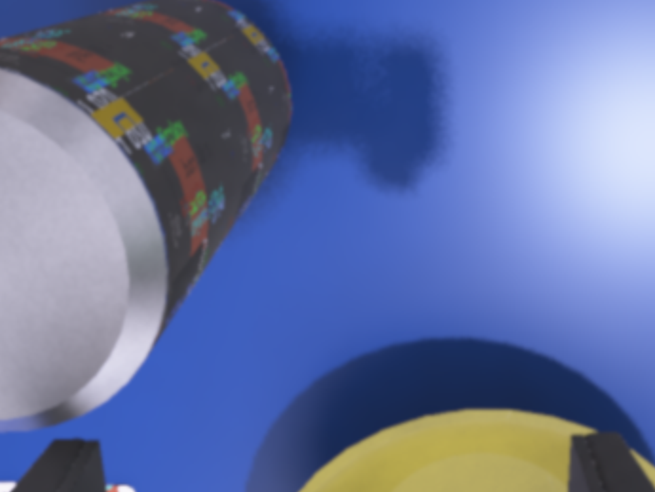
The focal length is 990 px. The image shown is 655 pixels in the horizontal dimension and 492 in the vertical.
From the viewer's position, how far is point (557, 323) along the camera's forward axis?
10.56 inches

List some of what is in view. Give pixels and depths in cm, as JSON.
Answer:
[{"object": "can", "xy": [31, 206], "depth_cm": 12.9}]

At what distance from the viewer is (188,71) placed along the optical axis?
0.580 feet

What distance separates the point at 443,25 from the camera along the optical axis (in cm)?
24.8

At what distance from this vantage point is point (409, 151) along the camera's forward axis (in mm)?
258

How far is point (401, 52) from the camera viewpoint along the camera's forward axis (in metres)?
0.251

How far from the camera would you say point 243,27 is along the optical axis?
0.236m
